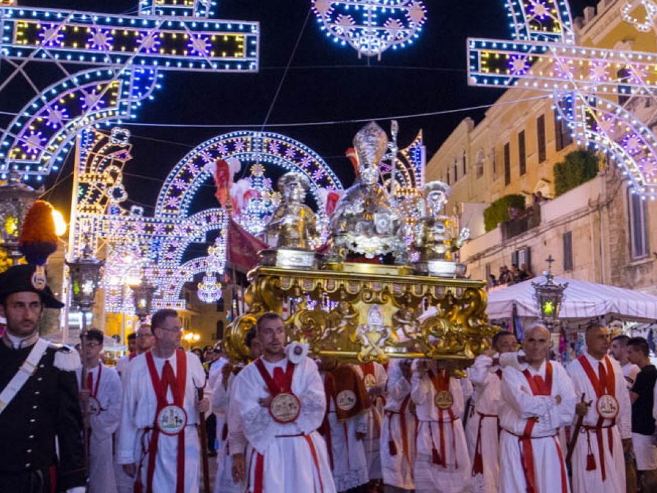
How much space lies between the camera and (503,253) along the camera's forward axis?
31586 millimetres

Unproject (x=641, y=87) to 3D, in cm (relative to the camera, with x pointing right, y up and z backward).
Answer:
(470, 239, -1149)

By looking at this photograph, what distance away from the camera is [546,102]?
94.2 feet

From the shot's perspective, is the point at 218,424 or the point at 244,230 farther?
the point at 244,230

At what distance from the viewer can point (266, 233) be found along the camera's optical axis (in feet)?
26.3

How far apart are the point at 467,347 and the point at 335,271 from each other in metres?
1.56

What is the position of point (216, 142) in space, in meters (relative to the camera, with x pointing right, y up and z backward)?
(-2.75, 2.57, -19.64)

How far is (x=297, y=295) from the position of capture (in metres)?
7.46

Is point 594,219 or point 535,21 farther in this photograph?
point 594,219

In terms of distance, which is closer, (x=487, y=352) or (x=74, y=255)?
(x=487, y=352)

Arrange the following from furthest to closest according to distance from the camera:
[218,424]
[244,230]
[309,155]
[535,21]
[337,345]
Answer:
[309,155], [244,230], [535,21], [218,424], [337,345]

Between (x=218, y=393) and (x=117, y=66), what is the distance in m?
4.83

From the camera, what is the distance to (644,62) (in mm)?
11794

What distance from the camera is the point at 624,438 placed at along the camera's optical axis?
23.6ft

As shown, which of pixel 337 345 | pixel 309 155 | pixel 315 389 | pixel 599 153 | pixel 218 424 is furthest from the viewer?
pixel 599 153

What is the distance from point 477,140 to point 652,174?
93.8 feet

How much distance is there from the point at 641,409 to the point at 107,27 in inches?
320

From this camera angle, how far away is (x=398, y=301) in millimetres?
7712

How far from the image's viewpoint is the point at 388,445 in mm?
9113

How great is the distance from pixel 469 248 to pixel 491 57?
25710mm

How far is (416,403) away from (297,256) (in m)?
2.43

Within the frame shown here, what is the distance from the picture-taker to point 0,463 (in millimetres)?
4370

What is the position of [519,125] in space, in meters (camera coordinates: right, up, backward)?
(8.03, 5.08, -32.55)
